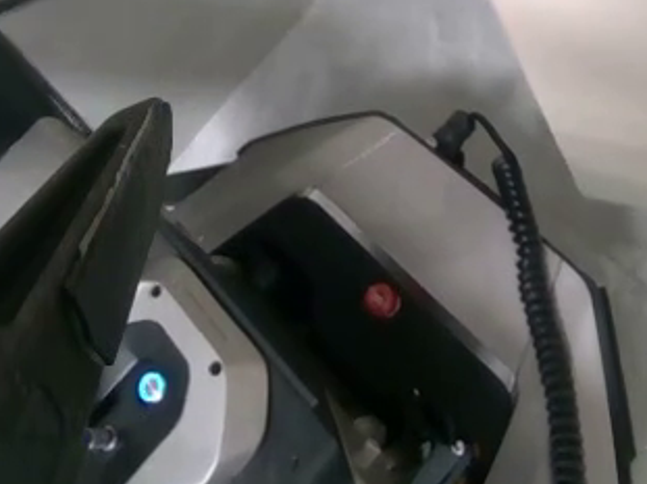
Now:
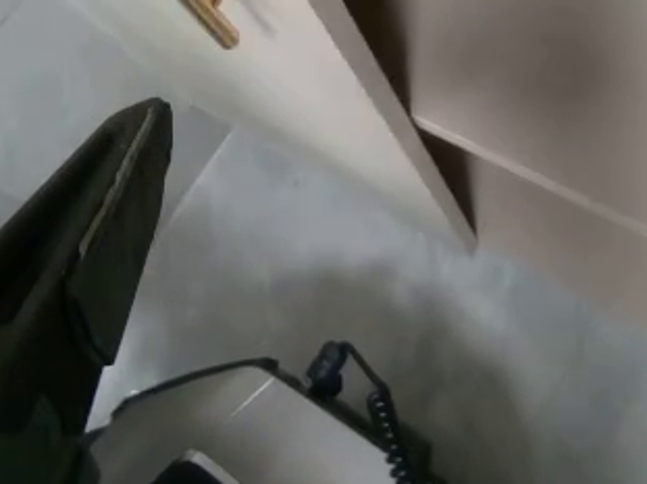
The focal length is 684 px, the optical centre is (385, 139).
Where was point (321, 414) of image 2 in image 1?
[445, 169]
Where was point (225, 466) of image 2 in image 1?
[340, 203]
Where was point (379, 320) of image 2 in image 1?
[509, 112]
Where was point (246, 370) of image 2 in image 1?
[373, 120]
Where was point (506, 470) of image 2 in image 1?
[620, 268]
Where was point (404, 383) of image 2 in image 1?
[526, 173]
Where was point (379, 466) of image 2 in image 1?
[497, 223]
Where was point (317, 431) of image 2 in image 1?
[438, 183]
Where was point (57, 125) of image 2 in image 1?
out of view
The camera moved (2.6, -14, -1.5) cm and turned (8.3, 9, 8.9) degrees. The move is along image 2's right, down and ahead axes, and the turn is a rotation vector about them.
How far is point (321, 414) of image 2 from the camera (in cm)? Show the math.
In image 1: (445, 169)
Lens distortion: small
With the camera's turn undone = (445, 169) rotated by (-8.3, -9, -8.9) degrees = (349, 268)
Shift in y = 268 - 414 = -146 px
Pixels from centre = 268 - 139 = 129 px
Depth = (focal length * move down - pixels from centre * move ahead) / shift = (684 * (-14) - 129 * (-1.5)) / (-146) = (-9576 - (-193.5)) / (-146) = -9382.5 / (-146) = 64.3 cm
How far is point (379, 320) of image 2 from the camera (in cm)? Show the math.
In image 1: (509, 112)
Lens distortion: small
With the camera's turn undone = (509, 112) rotated by (-8.3, -9, -8.9) degrees = (403, 200)
Shift in y = 200 - 320 = -120 px
Pixels from centre = 200 - 139 = 61 px
Depth = (focal length * move down - pixels from centre * move ahead) / shift = (684 * (-14) - 61 * (-1.5)) / (-120) = (-9576 - (-91.5)) / (-120) = -9484.5 / (-120) = 79.0 cm
